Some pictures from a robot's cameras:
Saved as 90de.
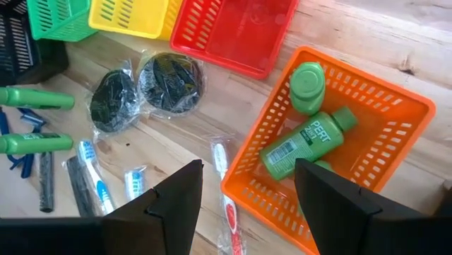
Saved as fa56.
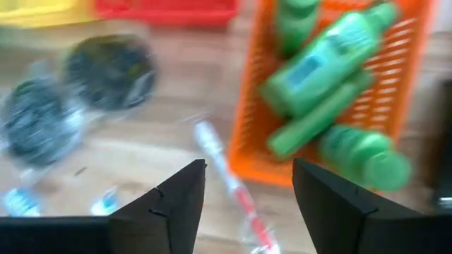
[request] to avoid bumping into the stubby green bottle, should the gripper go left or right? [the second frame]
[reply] left
